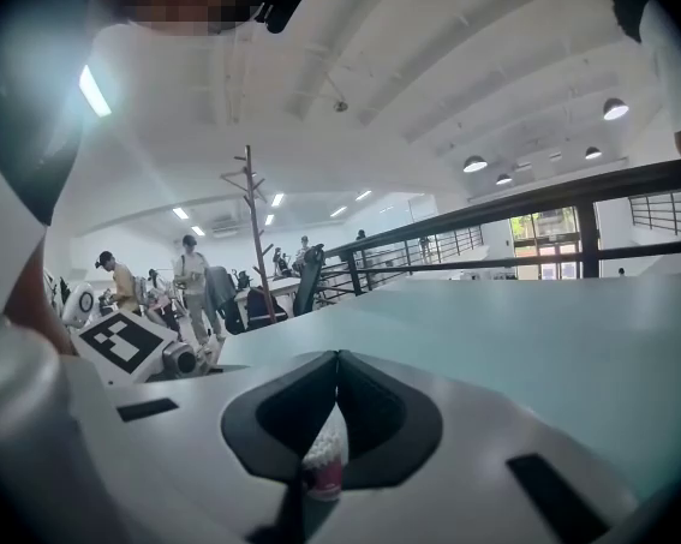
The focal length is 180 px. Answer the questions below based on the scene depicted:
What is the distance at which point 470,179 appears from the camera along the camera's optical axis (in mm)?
5025

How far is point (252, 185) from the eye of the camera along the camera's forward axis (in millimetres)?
958

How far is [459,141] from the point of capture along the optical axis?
11.675 feet

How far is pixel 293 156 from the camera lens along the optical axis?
285.4 cm

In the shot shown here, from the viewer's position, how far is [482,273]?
5.708 m

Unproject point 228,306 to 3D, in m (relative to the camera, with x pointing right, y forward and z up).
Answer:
(-1.312, 1.938, -0.423)

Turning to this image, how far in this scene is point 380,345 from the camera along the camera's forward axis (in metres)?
0.369

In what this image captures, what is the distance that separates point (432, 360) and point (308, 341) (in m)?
0.307

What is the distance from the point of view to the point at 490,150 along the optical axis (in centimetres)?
357.0

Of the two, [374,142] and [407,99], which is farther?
[374,142]

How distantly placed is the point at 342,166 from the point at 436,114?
248.8 cm

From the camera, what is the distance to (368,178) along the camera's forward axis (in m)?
3.636

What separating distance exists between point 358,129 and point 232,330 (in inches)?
173.20

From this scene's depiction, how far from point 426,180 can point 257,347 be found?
17.930 ft

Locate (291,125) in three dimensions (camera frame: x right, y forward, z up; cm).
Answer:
(-90.7, 267.4, 266.1)

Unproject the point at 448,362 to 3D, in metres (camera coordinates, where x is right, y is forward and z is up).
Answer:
(0.175, 0.255, -0.149)

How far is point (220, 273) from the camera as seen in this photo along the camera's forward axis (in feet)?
6.762

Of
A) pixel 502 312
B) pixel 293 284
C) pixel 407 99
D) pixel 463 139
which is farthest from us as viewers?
pixel 463 139

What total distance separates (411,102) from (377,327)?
4.355m

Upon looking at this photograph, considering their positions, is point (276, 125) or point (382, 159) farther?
point (382, 159)

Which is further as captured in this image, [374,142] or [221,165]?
[374,142]

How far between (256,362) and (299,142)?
3.623m

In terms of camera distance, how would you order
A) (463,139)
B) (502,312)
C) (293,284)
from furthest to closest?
(463,139)
(293,284)
(502,312)
